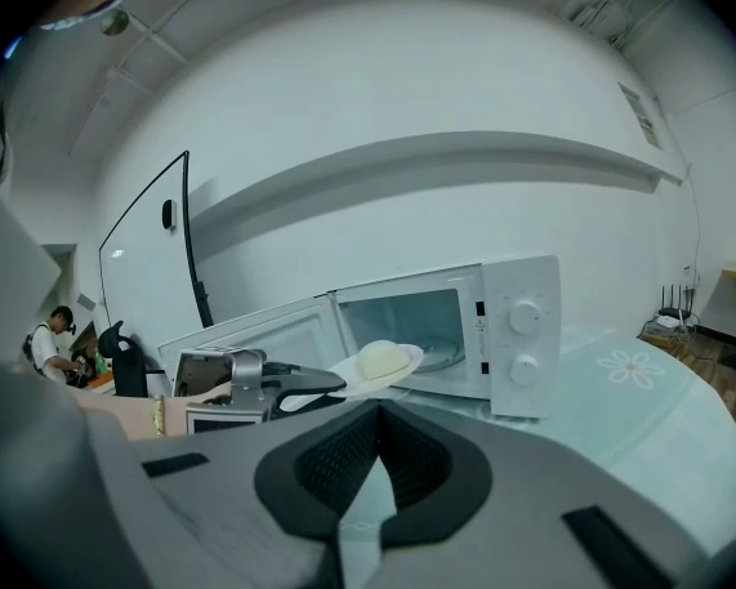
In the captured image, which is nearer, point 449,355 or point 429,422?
point 429,422

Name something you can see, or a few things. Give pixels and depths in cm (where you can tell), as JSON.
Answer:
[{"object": "person", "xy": [49, 346]}, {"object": "plate", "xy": [409, 356], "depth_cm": 28.4}]

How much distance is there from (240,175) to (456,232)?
3.048 ft

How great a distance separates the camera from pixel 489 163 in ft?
2.296

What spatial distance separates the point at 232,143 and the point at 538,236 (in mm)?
1441

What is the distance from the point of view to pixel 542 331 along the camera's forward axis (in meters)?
0.192

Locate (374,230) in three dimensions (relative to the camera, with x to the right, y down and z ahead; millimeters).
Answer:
(25, -266, 781)

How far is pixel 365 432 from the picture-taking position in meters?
0.082

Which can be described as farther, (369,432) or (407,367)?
(407,367)

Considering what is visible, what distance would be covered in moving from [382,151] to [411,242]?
1.250ft

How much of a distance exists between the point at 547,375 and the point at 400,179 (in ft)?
2.700

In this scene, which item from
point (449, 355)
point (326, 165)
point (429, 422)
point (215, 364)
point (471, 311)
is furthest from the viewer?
point (326, 165)

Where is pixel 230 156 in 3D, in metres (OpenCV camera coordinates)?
(-0.602, -0.598, 0.649)

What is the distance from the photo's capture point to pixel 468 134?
575 millimetres

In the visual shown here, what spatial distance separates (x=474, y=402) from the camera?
0.309 meters

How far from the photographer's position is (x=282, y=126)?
24.31 inches

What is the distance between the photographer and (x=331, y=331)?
0.458 m

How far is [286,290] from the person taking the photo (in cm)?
84.4
